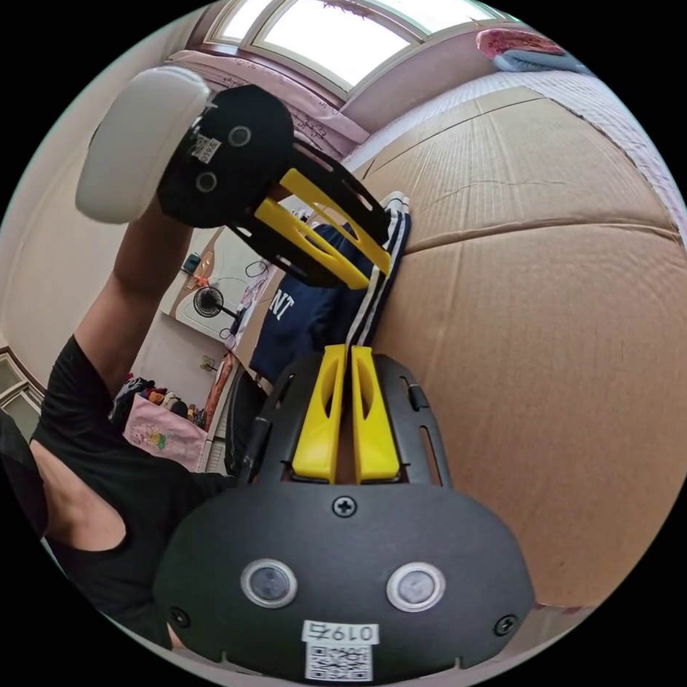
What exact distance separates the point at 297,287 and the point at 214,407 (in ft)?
11.76

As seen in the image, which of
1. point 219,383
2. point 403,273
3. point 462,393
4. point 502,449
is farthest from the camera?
point 219,383

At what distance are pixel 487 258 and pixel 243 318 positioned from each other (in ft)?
11.70

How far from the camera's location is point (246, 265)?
4.29 metres

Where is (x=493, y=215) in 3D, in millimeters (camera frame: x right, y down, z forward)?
(427, -374, 429)

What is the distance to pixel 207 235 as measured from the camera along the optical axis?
3.94 meters

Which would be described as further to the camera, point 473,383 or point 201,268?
point 201,268

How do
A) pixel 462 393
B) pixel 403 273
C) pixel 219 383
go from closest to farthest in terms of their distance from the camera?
1. pixel 462 393
2. pixel 403 273
3. pixel 219 383

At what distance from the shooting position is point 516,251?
1.167 feet

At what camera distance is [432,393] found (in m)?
0.42

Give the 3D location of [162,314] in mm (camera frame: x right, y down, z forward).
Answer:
(-4337, -755, 3771)

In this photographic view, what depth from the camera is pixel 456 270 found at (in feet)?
1.60

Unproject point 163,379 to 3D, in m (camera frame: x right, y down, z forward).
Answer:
(-4.556, 0.827, 3.928)

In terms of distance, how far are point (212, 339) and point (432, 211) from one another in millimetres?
5330

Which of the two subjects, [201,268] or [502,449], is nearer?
[502,449]

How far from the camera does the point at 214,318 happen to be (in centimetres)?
409.3

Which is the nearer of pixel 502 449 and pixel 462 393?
pixel 502 449

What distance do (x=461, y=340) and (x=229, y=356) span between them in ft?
12.97

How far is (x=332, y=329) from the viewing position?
2.428ft

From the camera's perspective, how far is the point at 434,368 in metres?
0.44

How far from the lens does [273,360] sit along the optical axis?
0.97 m

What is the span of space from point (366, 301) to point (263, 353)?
0.68 metres

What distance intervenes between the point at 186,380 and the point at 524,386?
5.99 metres
